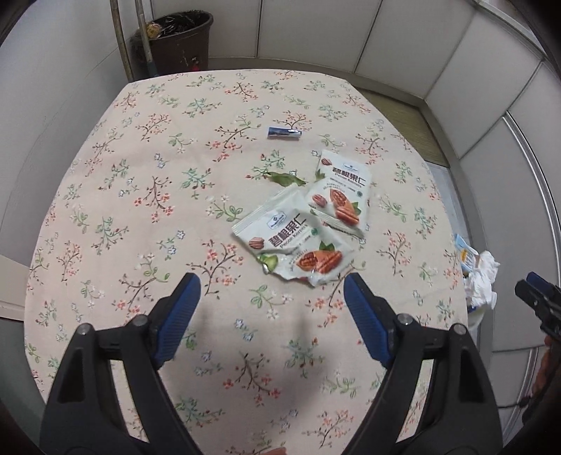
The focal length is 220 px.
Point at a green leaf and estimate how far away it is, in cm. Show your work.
Pixel: (285, 180)
Edges: (264, 177), (305, 182)
Size in the image = √((305 - 264)² + (182 - 177)²) = 41 px
Actual size ≈ 4.6 cm
Depth = focal length · actual size / size in the image = 220 · 4.6 / 41 = 24.7 cm
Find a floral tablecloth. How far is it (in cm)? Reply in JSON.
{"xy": [140, 210], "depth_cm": 20.7}
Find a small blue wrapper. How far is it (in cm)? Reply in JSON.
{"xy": [283, 133], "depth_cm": 25.8}
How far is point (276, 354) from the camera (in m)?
0.17
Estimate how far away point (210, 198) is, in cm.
22.1
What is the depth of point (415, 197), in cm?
25.3
